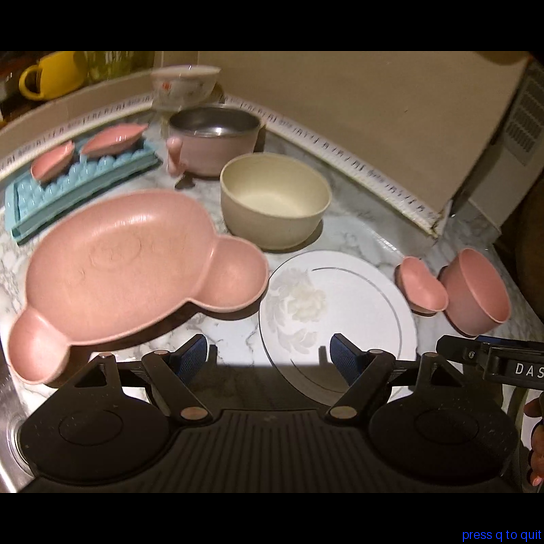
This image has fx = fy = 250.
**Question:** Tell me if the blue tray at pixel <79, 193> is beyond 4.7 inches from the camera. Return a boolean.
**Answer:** True

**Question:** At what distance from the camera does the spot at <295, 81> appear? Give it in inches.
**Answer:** 10.6 inches

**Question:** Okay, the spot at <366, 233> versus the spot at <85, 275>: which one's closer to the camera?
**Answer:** The spot at <85, 275>

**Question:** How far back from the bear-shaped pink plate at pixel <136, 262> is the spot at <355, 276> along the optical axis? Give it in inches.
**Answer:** 1.4 inches

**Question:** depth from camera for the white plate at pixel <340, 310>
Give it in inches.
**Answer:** 9.3 inches

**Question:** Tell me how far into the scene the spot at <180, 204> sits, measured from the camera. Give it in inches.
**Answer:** 9.6 inches

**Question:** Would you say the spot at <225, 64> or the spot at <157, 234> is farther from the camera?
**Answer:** The spot at <225, 64>

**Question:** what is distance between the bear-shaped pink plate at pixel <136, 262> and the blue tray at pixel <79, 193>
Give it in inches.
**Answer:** 5.5 inches

